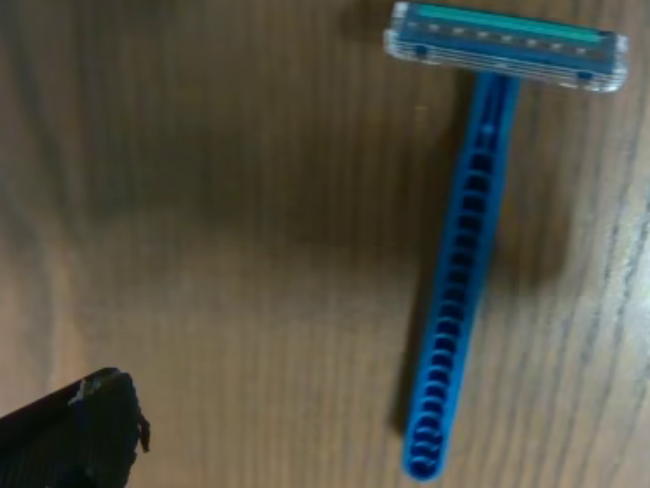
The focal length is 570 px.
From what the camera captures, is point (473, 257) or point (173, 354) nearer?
point (473, 257)

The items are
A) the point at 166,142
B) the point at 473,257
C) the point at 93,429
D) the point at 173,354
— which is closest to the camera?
the point at 93,429

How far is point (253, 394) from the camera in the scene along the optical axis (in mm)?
165

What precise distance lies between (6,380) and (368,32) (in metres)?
0.155

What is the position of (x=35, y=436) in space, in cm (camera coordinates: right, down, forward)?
(-3.6, 2.4, 7.8)

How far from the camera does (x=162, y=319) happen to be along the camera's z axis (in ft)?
0.543

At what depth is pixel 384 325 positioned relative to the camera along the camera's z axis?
14.5cm

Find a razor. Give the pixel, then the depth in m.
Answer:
[471, 255], 0.125 m

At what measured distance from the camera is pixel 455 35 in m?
0.101

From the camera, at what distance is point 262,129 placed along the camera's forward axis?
0.448ft

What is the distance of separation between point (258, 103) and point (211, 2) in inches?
0.97

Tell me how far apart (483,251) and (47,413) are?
84mm

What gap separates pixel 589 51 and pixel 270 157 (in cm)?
7.5

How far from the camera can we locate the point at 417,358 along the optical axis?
0.145m

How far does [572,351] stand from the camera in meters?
0.132

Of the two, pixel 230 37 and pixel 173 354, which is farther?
pixel 173 354

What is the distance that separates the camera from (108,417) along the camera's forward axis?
0.311 feet

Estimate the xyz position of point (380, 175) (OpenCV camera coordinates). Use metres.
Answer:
(0.013, -0.016, 0.131)
